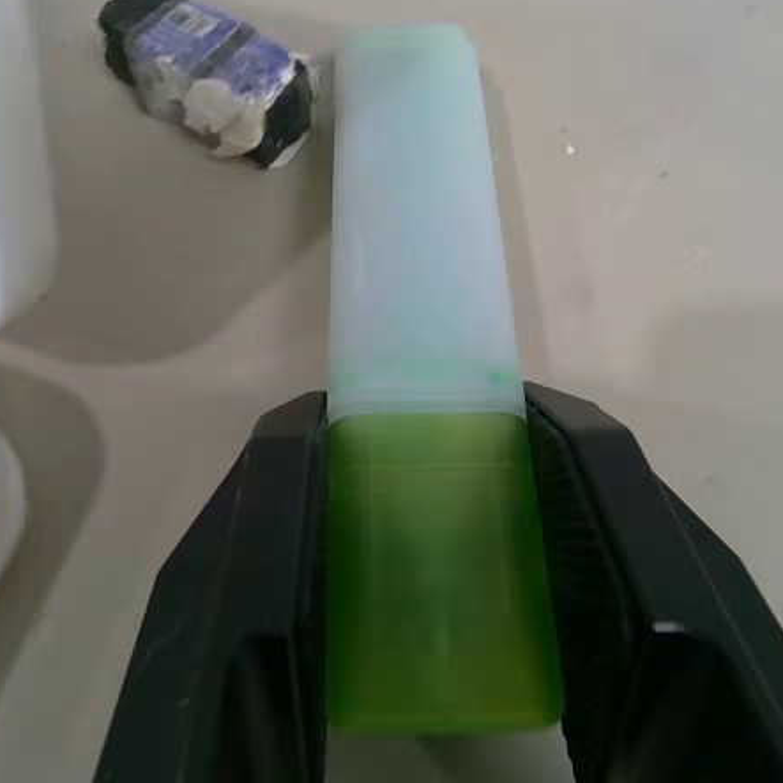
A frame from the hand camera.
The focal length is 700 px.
the green highlighter distance from viewpoint: 0.07 m
